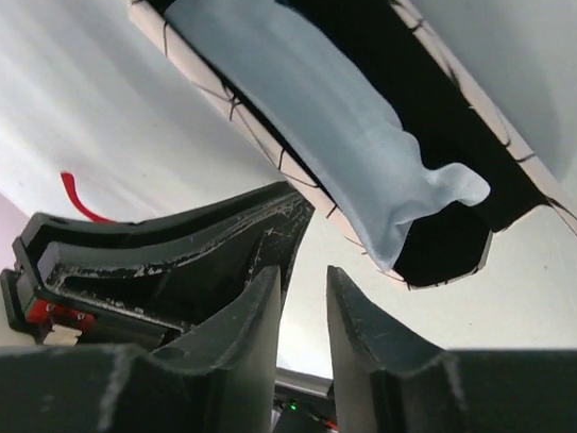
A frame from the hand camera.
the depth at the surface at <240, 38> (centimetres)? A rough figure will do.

16

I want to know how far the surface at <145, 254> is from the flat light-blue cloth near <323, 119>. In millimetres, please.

88

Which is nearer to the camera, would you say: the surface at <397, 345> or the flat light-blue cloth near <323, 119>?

surface at <397, 345>

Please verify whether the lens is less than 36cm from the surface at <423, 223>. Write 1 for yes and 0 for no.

1

